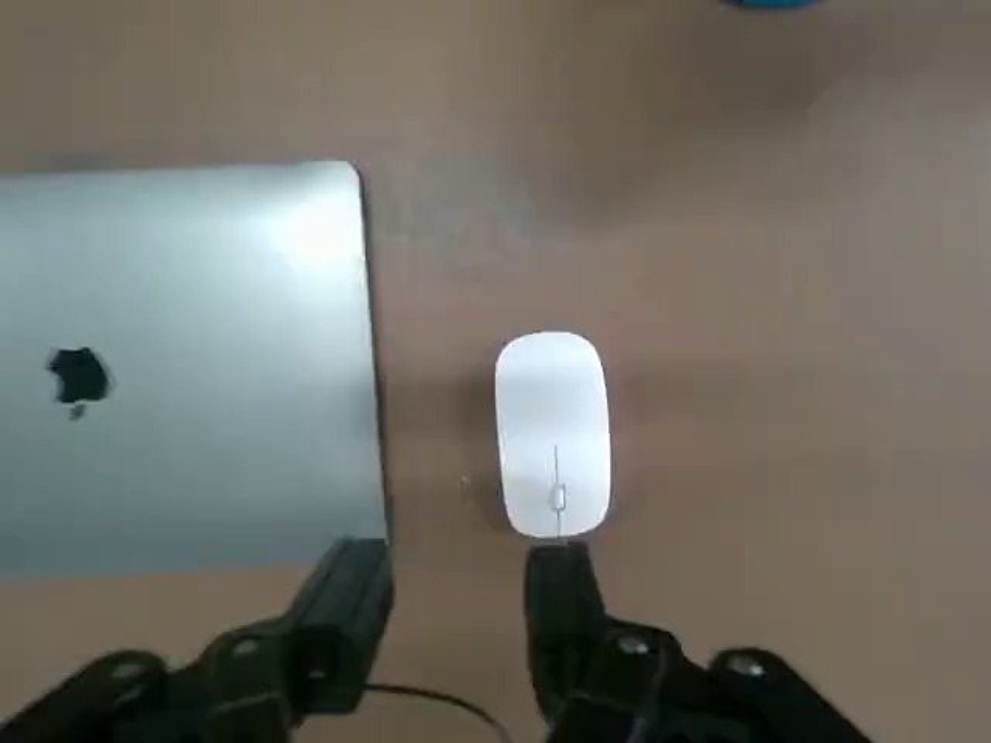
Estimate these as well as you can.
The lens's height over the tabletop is 12.7in.
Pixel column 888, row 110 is 0.0in above the tabletop.
